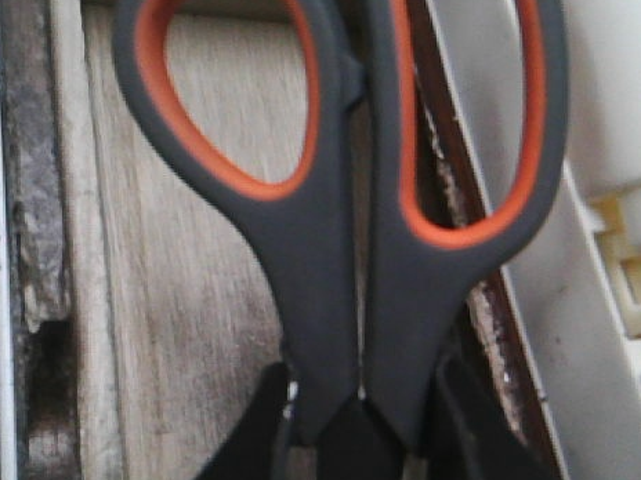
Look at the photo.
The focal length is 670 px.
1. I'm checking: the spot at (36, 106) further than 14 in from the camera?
no
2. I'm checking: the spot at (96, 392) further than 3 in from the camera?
yes
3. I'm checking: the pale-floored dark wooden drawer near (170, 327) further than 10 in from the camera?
no
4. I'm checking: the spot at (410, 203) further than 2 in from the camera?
yes
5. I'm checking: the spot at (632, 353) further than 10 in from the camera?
no
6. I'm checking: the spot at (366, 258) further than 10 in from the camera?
no
